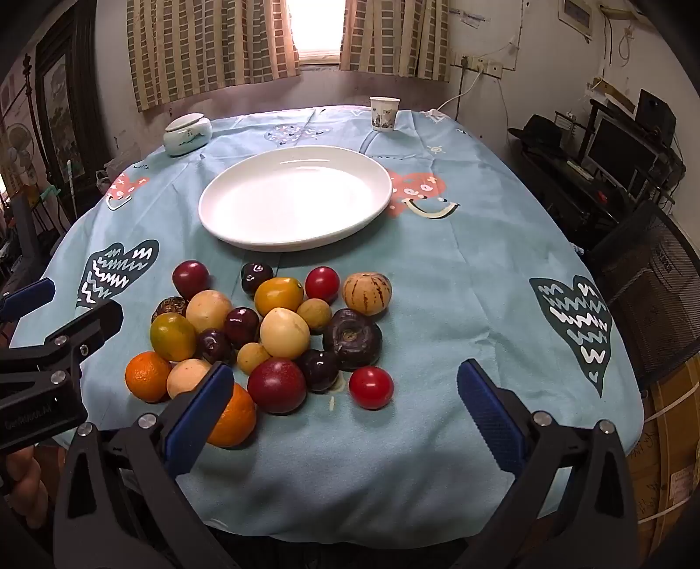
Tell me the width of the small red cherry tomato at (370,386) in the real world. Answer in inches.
My estimate is 1.2 in.
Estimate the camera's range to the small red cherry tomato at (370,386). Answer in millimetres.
Around 169 mm.
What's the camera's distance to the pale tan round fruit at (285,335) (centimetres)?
Approximately 18.7 cm.
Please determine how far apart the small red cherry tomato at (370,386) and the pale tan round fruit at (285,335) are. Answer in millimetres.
They're about 70 mm apart.
